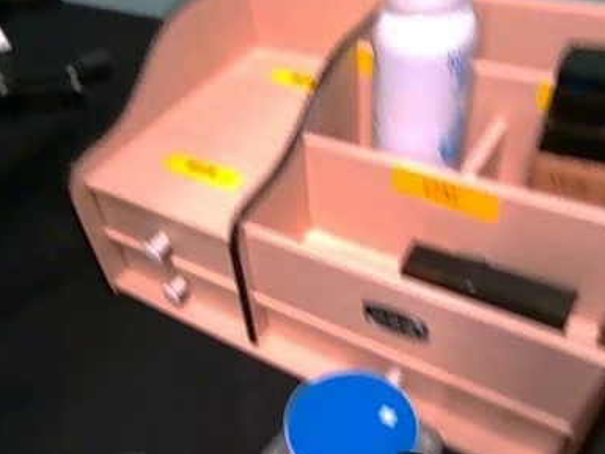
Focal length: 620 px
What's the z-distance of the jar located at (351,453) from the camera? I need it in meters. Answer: From the viewpoint of this photo, the jar located at (351,453) is 0.240 meters away.
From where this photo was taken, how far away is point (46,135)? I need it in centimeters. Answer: The depth of point (46,135) is 54.0 centimeters.
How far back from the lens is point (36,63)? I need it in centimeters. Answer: The estimated depth of point (36,63) from the camera is 65.6 centimeters.
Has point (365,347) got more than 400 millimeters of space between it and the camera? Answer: no
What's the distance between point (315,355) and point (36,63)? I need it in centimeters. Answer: Point (315,355) and point (36,63) are 50.0 centimeters apart.
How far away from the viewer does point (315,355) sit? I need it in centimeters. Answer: Measured from the camera, point (315,355) is 33.4 centimeters away.
